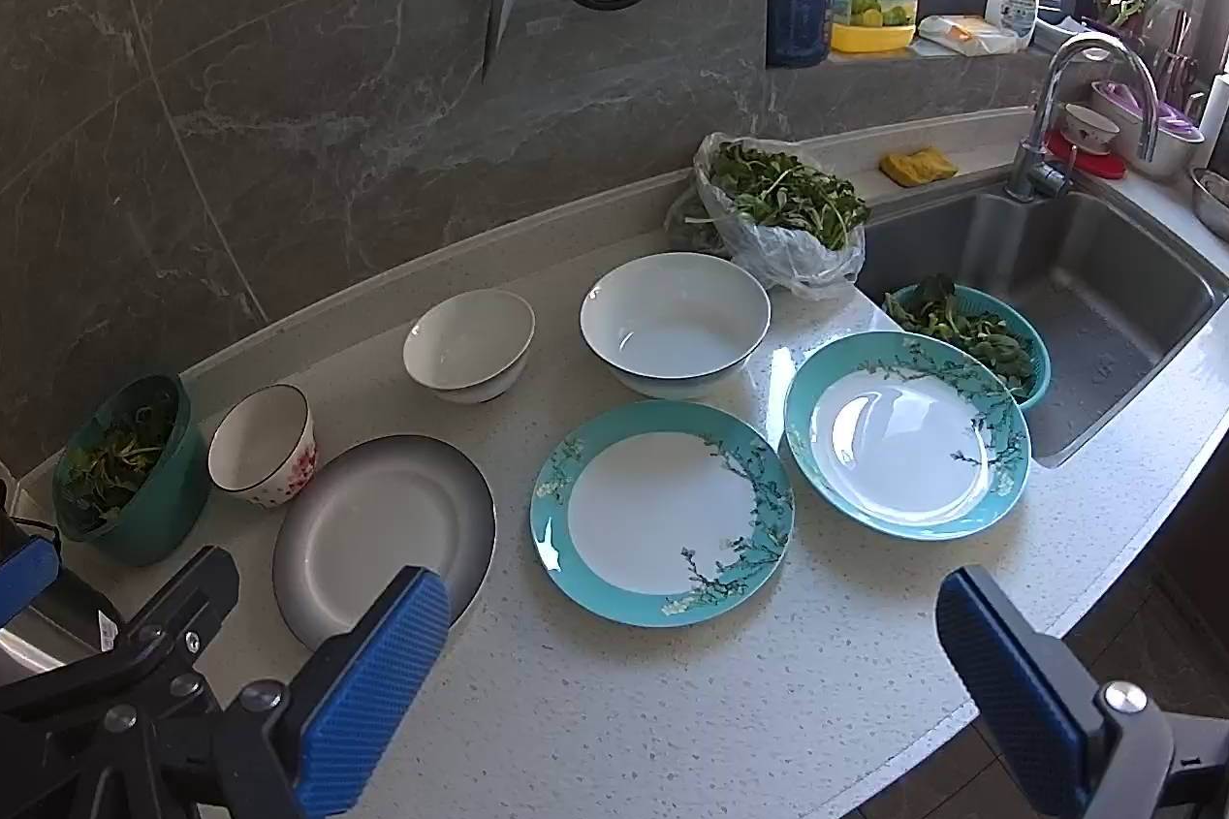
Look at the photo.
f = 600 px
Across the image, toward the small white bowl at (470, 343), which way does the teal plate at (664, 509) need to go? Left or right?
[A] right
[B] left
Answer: B
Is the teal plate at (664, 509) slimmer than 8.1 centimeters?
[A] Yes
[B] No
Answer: B
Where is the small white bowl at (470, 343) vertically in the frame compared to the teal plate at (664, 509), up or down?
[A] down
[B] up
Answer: B
